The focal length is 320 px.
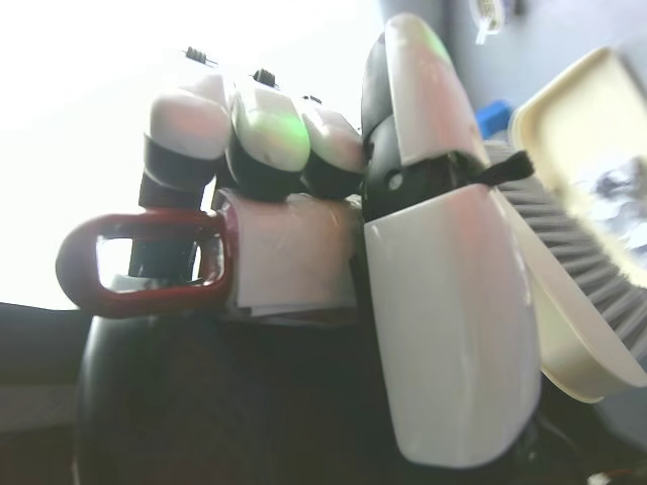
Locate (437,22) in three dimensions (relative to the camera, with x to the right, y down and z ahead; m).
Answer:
(0.131, -0.278, 0.363)

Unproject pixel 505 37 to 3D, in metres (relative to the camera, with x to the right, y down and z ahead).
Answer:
(0.165, -0.202, 0.279)

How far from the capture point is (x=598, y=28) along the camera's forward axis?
0.619ft

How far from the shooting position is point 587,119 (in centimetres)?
23.6

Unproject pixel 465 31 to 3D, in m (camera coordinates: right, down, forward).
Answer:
(0.153, -0.249, 0.337)

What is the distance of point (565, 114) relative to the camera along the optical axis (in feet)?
0.841

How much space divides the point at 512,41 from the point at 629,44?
4.72 inches

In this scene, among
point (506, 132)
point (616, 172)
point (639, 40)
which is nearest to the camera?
point (639, 40)

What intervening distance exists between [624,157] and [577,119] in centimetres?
4.8

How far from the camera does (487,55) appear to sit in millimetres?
321

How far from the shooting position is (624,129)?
0.209 m

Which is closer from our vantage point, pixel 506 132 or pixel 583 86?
pixel 583 86

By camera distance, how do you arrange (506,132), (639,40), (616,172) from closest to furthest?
(639,40) → (616,172) → (506,132)

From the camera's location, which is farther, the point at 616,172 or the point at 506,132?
the point at 506,132

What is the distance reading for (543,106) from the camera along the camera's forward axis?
0.898 feet

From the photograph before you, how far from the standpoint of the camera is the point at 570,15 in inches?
7.99

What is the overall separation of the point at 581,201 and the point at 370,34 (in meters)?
0.268

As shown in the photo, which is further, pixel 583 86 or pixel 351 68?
pixel 351 68

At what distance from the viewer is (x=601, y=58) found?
198 millimetres

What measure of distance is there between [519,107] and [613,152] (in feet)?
0.383

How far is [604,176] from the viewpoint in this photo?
0.246 meters

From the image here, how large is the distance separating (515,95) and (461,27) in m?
0.103

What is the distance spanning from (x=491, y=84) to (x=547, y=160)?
11.0 cm
